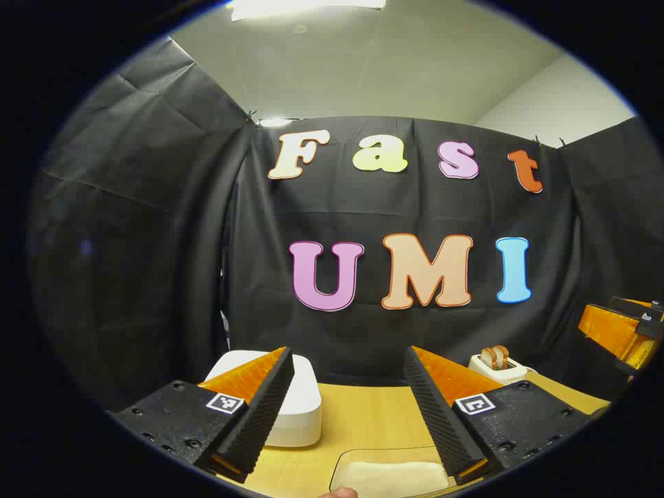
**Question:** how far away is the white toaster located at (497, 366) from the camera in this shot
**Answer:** 34.5 cm or so.

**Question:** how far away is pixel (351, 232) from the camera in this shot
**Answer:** 78.9 cm or so.

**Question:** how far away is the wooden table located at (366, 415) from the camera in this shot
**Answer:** 43.3 cm or so.

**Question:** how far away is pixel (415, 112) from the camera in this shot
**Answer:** 116.9 cm or so.

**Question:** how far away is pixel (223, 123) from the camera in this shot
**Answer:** 73.6 cm or so.

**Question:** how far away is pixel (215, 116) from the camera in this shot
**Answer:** 66.8 cm or so.

